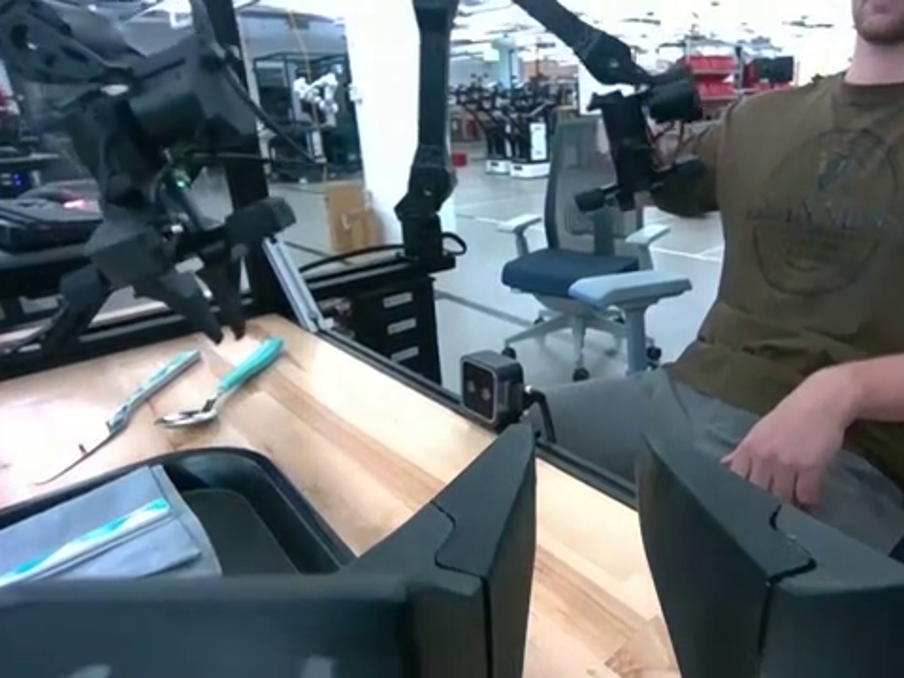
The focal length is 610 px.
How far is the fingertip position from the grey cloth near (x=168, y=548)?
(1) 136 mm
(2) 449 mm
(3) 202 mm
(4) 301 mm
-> (4)
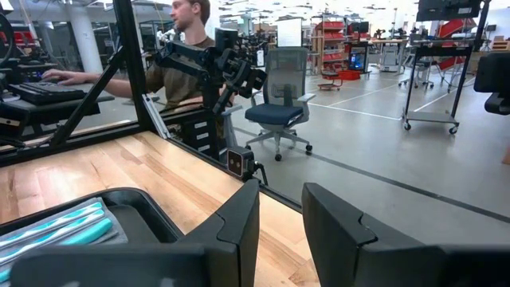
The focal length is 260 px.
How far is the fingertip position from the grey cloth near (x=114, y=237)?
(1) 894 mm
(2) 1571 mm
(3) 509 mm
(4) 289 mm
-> (4)
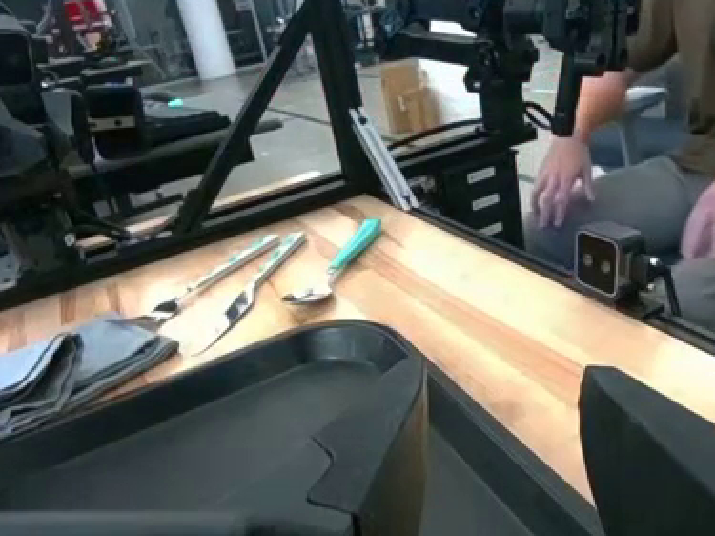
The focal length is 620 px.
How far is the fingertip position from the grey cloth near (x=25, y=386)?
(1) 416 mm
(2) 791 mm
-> (1)
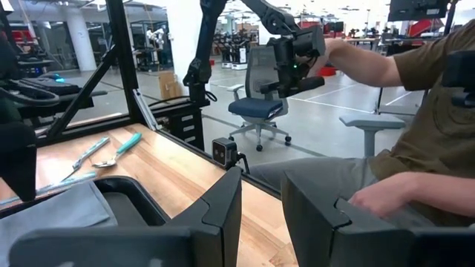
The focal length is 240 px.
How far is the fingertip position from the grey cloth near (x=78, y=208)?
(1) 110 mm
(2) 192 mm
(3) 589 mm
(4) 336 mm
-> (4)
